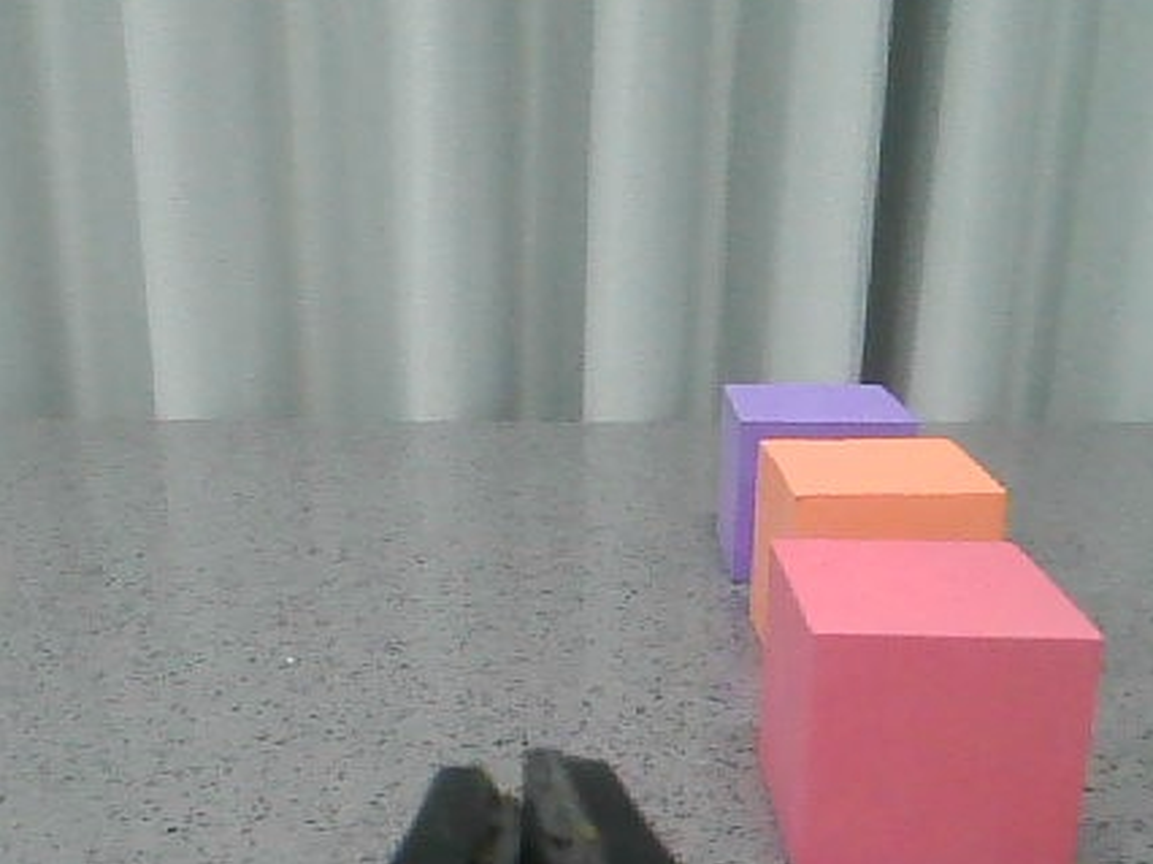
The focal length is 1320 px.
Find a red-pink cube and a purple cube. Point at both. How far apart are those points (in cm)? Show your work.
Red-pink cube: at (932, 670), depth: about 27.5 cm
Purple cube: at (759, 407), depth: about 47.4 cm
Difference across the image: about 7.6 cm
Depth difference = 47.4 - 27.5 = 19.9 cm
Total distance = sqrt(difference across the image^2 + depth difference^2) = sqrt(7.6^2 + 19.9^2) = 21.3 cm
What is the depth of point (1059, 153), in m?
0.686
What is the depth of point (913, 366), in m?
0.708
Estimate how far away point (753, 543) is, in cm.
43.1
